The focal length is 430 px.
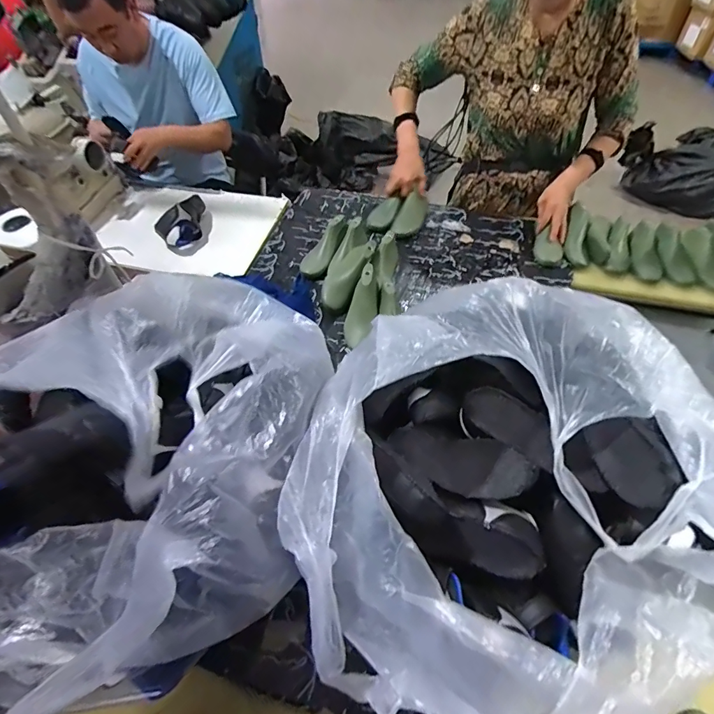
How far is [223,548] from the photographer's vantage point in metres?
0.342

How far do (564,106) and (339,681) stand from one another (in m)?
1.204

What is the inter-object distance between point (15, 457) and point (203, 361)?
0.656 feet

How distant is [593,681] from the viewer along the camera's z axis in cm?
35.3

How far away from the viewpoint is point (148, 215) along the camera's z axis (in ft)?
4.011

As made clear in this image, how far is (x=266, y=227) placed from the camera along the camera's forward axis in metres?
1.286

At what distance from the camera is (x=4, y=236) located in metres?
1.034

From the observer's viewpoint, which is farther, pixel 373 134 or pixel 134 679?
pixel 373 134

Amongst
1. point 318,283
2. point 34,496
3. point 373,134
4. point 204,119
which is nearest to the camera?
point 34,496

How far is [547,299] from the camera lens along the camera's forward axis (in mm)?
478

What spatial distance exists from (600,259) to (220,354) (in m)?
0.994

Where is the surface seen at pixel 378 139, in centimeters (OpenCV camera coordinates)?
(13.0, -128.0, 251.6)

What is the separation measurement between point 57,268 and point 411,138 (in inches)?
34.69

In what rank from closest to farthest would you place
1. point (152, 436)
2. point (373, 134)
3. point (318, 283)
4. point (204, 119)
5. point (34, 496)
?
point (34, 496)
point (152, 436)
point (318, 283)
point (204, 119)
point (373, 134)

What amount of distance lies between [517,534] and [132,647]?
1.255 ft

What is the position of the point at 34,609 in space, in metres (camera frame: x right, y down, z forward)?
(-0.302, 0.236, 0.399)

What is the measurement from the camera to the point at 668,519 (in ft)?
1.336

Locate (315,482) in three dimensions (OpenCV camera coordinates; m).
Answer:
(-0.041, 0.124, 0.422)

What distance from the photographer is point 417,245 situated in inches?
44.97

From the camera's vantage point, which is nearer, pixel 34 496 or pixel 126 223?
pixel 34 496

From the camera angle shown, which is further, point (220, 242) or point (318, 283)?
point (220, 242)

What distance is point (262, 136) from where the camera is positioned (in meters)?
2.219

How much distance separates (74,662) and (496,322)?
520mm
